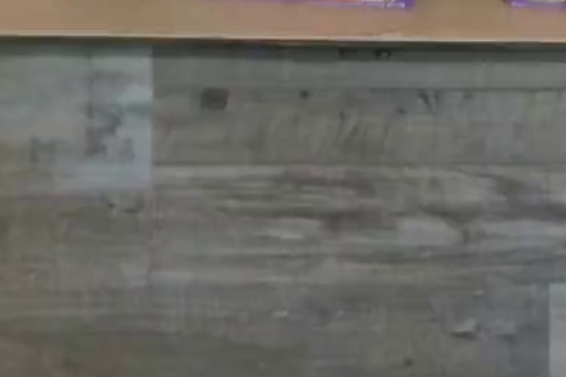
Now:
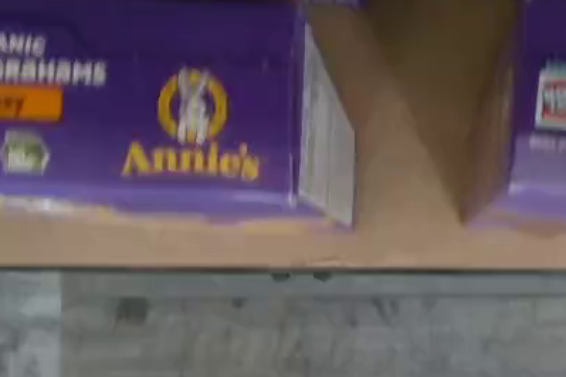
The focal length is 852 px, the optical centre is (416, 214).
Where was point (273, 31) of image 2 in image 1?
out of view
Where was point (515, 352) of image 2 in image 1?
[541, 136]
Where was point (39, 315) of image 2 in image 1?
[133, 102]
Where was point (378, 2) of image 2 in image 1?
out of view
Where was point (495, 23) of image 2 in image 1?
out of view
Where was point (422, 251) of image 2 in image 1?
[469, 25]
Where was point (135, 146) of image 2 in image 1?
out of view
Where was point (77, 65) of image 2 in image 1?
out of view
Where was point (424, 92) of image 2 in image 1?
out of view
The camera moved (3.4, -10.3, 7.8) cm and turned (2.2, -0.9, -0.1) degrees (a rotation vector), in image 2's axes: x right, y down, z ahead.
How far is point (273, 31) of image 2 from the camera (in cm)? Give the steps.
In image 1: out of view, so can't triangulate
Depth by eye ~ 19.7 cm
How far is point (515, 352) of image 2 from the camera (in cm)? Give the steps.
In image 1: (541, 136)
Lens distortion: small
Corrected for the turn = (541, 136) rotated by (-2.2, 0.9, 0.1) degrees = (554, 169)
Disparity in y = 169 - 352 = -183 px
Pixels from centre = 169 - 214 = -45 px
Depth = (focal length * move down - pixels from centre * move ahead) / disparity = (852 * (-10.3) - (-45) * 7.8) / (-183) = (-8775.6 - (-351)) / (-183) = -8424.6 / (-183) = 46.0 cm
